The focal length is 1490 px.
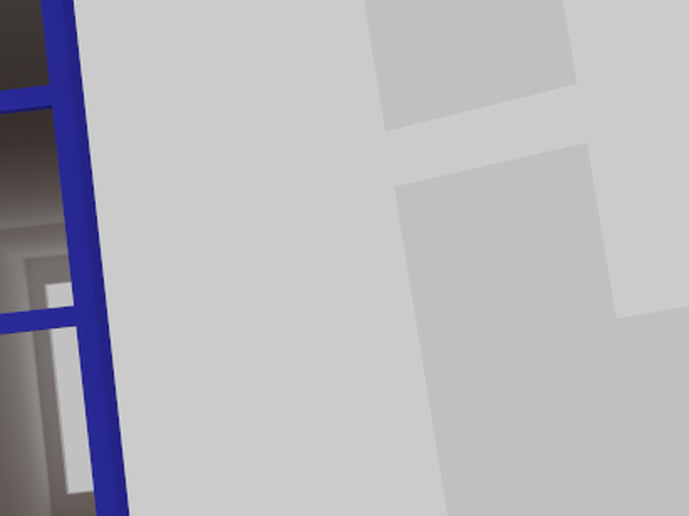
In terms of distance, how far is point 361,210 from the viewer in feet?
7.12

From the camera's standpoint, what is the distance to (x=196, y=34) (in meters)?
2.17

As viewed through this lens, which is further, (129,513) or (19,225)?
(19,225)

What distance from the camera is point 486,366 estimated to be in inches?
85.4

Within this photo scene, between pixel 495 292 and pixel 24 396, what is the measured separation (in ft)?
36.3

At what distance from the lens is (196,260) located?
7.05ft

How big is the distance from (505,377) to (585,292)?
0.17 metres

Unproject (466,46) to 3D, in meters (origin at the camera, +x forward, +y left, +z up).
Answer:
(2.20, -0.17, 0.31)

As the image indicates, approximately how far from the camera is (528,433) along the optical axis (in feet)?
7.11

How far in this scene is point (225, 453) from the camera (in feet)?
7.00

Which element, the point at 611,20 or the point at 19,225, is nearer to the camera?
the point at 611,20

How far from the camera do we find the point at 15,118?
646 centimetres

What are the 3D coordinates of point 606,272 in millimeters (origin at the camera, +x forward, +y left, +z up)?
(2191, -373, -22)

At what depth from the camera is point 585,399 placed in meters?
2.18

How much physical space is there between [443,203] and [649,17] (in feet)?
1.31

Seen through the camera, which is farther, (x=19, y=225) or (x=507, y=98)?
(x=19, y=225)

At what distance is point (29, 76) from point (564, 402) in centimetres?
388

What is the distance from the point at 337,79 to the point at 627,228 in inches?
18.5

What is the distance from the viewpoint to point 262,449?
7.01ft

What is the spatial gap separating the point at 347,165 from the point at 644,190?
1.40ft

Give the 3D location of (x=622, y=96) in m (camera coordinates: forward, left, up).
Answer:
(2.21, -0.40, 0.23)
